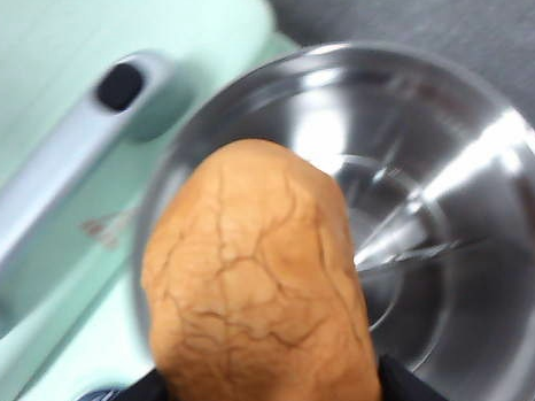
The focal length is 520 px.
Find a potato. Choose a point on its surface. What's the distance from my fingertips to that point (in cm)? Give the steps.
Where the fingertips would meet: pixel (279, 375), depth ≈ 12.3 cm
Potato: pixel (260, 339), depth ≈ 10.4 cm
Forward = object depth − fingertip depth = 10.4 − 12.3 = -1.9 cm
Right of the fingertips ≈ -0.4 cm
Down from the fingertips ≈ -1.2 cm
Total distance = √(forward² + right² + down²) = √((-1.9)² + (-0.4)² + (-1.2)²) = 2.3 cm
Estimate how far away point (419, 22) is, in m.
0.349
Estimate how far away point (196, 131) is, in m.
0.186
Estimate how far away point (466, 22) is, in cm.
34.8
